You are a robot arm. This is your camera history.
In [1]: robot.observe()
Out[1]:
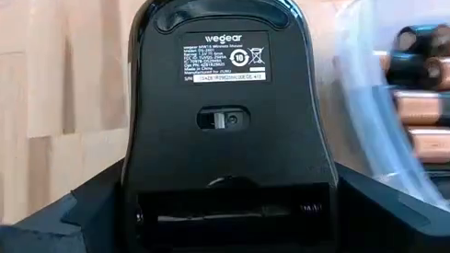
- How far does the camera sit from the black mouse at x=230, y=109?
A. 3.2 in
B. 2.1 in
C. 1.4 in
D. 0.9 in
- A
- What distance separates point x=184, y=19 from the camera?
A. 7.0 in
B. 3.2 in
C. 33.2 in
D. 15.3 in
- B
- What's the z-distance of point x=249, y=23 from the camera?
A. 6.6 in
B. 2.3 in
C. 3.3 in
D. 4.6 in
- C
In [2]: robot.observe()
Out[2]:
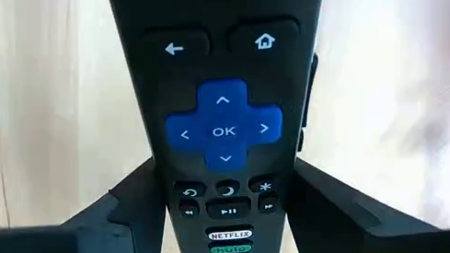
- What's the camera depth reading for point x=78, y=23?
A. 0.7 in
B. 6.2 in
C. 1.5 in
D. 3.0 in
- B
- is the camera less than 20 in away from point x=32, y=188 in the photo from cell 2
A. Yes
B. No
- A
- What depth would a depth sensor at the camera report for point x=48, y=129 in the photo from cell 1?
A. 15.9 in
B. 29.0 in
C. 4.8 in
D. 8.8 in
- C
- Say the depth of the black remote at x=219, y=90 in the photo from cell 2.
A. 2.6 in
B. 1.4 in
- A
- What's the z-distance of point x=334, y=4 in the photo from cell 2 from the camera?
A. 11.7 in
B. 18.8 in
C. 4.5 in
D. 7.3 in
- D
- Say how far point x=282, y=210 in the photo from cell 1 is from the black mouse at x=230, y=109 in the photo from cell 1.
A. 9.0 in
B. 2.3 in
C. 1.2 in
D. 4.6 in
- C
